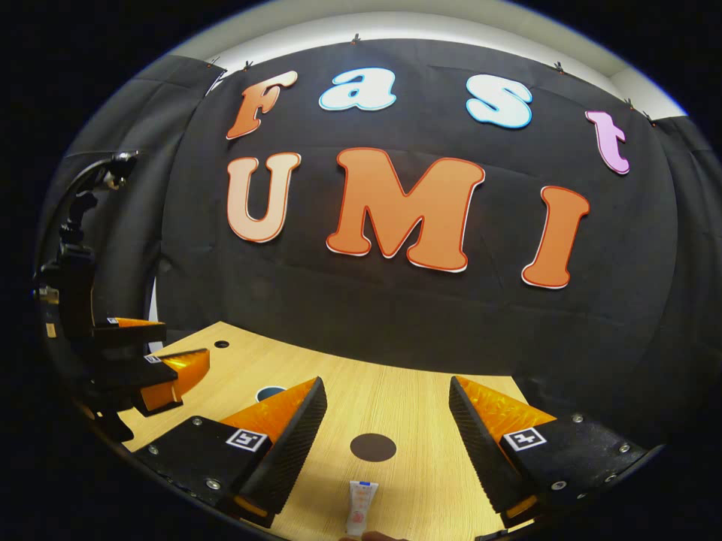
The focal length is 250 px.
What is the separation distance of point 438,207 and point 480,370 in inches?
22.97

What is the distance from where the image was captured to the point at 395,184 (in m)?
0.571

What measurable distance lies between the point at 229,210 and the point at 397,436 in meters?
0.853

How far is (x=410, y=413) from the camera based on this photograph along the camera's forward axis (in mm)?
458

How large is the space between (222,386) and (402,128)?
2.837 ft

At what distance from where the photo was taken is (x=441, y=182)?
53.9 centimetres

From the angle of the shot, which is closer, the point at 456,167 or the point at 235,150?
the point at 456,167

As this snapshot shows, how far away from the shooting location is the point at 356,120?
0.551m

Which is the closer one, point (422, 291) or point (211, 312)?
point (422, 291)

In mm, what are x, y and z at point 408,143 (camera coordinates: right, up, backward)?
(112, 371, -535)

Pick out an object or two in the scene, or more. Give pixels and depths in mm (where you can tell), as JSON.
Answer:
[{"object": "toothpaste", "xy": [362, 507]}, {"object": "dark round coaster", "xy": [373, 447], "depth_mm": 342}]

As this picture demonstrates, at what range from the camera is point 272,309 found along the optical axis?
75.7cm

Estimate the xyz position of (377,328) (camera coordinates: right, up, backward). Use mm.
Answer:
(46, -194, -689)

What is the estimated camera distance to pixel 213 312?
30.03 inches

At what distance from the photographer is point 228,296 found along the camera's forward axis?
2.593ft

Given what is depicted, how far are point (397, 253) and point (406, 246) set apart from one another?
0.107ft

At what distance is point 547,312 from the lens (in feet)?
1.777

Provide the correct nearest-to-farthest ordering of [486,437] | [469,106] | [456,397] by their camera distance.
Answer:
[486,437]
[456,397]
[469,106]
